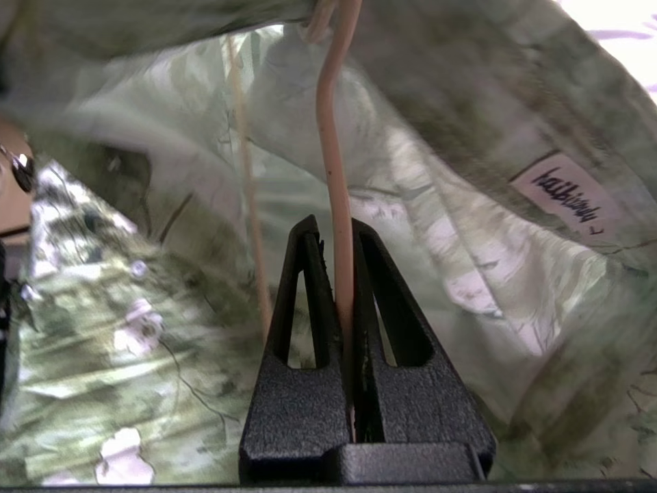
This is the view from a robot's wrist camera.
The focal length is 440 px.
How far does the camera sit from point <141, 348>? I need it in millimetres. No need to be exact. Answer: Depth: 339 mm.
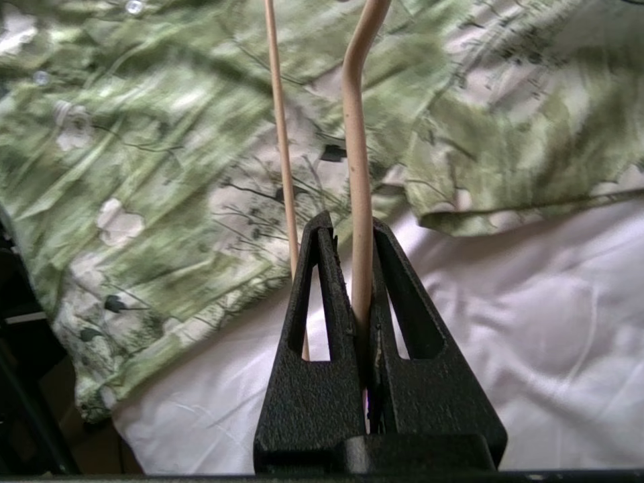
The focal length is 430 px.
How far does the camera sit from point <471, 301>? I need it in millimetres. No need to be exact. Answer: Depth: 293 mm.
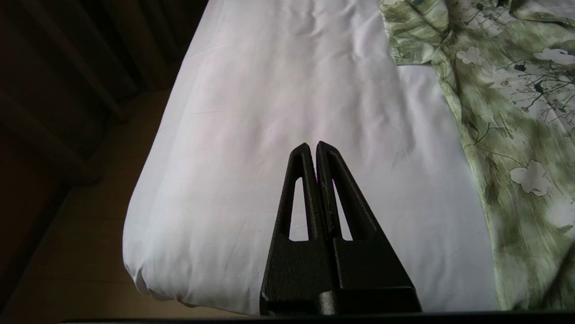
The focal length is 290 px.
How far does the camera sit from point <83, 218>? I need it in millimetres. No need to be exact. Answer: Depth: 1001 mm.
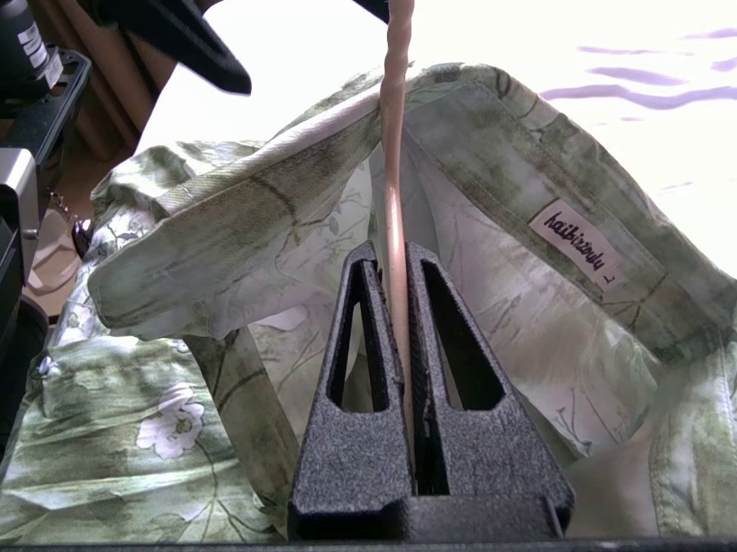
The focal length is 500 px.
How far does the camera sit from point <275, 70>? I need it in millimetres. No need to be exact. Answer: Depth: 511 mm.
